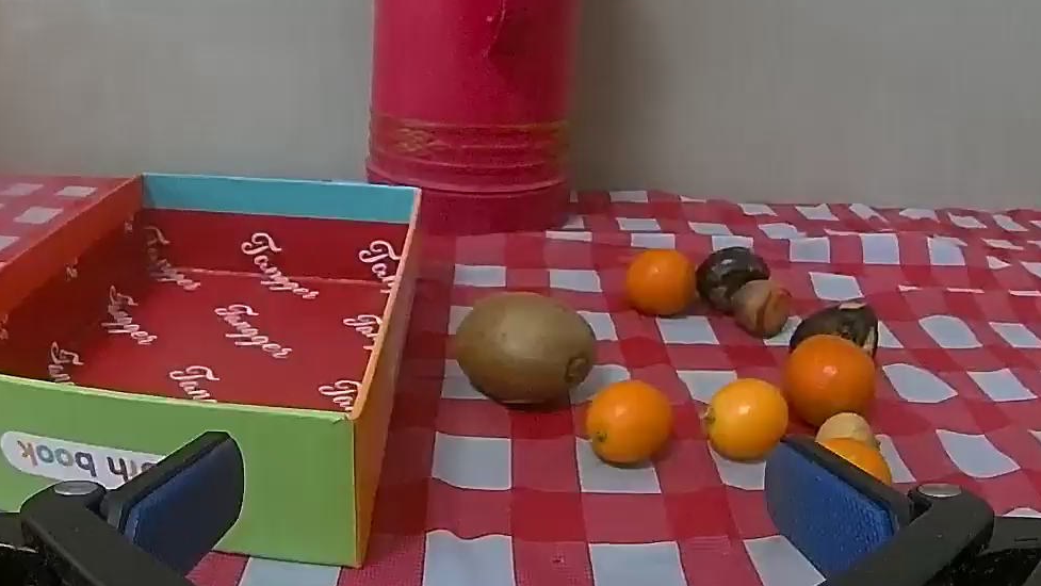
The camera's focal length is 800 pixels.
Input: Now find how far the brown kiwi at [521, 347] is from the box at [249, 309]. Answer in centimeters. Answer in a sentence.
Output: The estimated distance from the brown kiwi at [521, 347] to the box at [249, 309] is 16.3 centimeters.
Input: Compare the depth of the box and the brown kiwi at [521, 347]. Which is farther? Answer in a sentence.
Output: Checking the box against the brown kiwi at [521, 347], the farther from the camera turns out to be the box.
Input: Hey, how wide's the brown kiwi at [521, 347], in centimeters? Answer in a sentence.
Output: The estimated width of the brown kiwi at [521, 347] is 6.1 centimeters.
